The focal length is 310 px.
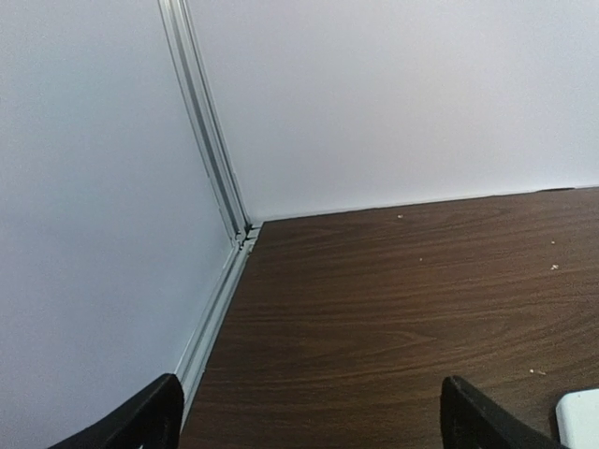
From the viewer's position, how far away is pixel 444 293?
0.279 meters

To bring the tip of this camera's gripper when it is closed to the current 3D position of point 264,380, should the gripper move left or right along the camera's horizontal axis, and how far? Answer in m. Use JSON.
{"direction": "left", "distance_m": 0.036}

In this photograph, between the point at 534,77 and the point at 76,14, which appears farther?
the point at 534,77

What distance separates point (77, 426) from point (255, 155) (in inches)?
16.03

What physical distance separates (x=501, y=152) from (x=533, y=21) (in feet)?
0.685

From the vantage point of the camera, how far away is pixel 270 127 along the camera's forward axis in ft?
1.422

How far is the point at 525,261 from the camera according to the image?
286mm

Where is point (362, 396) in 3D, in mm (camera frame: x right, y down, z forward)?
(41, 120, 210)

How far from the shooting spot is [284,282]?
1.122 ft

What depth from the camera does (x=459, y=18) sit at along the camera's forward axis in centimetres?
32.0

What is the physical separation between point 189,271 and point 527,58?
0.549 meters

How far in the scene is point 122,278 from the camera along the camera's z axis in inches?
9.82

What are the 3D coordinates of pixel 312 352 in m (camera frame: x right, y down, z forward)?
(0.004, 0.101, 0.255)

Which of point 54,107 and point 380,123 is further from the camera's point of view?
point 380,123

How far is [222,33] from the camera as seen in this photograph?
367 mm

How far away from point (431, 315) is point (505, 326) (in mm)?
69

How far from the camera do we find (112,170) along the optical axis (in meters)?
0.250

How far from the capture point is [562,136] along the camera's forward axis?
370mm

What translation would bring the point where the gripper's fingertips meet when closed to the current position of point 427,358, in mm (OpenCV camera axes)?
(94, 46, 131)

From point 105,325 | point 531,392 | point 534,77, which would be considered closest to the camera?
point 531,392

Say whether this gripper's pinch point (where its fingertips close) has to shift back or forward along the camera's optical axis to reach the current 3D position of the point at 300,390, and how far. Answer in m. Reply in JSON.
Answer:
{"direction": "forward", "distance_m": 0.131}

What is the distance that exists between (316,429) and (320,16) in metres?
0.449

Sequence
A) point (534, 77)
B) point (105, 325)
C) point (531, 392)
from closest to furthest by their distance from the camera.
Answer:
1. point (531, 392)
2. point (105, 325)
3. point (534, 77)

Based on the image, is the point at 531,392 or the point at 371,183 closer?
the point at 531,392

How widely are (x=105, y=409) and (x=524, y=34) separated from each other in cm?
64.2

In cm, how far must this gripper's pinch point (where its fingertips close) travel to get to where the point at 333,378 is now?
14.9

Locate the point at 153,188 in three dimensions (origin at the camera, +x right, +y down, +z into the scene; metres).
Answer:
(-0.168, -0.049, 0.314)
